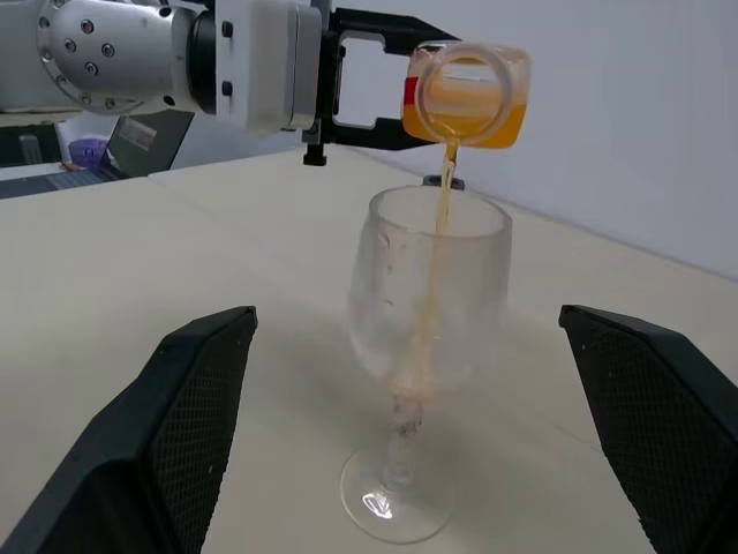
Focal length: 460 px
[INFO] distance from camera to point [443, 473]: 28.5cm
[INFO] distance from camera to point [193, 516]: 7.0cm
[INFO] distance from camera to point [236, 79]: 18.1cm
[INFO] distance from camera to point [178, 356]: 7.1cm
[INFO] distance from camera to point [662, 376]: 7.0cm
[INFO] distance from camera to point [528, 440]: 31.0cm
